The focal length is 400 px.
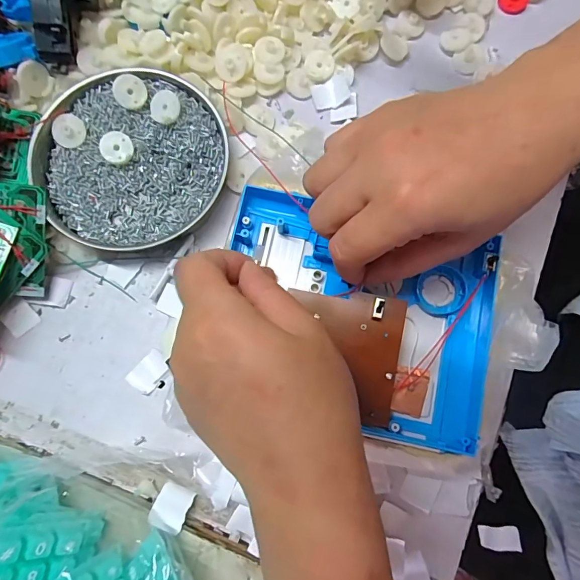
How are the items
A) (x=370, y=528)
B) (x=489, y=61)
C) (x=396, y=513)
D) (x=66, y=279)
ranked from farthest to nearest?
(x=489, y=61) > (x=66, y=279) > (x=396, y=513) > (x=370, y=528)

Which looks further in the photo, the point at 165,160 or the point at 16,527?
the point at 165,160

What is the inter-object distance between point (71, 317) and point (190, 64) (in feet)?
0.68

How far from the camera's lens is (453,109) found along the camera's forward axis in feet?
0.57

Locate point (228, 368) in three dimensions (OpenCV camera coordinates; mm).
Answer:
(-24, 31, 157)

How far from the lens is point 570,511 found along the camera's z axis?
0.29 m

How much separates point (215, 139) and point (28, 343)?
195 mm

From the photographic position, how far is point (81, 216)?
0.940 feet

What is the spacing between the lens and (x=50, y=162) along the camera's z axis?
0.966 feet

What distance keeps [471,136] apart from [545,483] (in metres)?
0.28

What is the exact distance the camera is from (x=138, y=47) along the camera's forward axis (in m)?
0.29

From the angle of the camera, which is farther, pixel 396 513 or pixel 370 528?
pixel 396 513

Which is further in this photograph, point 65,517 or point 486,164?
point 65,517

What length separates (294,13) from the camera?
318 millimetres

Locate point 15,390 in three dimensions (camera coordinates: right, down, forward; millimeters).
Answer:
(-188, 69, 273)

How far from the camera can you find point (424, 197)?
0.16 meters

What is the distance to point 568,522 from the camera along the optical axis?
0.29 metres

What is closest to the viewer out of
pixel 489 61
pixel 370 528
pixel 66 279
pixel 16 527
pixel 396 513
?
pixel 370 528

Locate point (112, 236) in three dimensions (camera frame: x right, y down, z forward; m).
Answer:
(-0.126, -0.038, 0.284)

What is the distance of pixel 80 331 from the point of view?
0.28 meters

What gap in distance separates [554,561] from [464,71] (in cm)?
38.9

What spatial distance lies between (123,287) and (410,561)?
25.9 cm

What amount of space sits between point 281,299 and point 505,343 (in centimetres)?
15.2
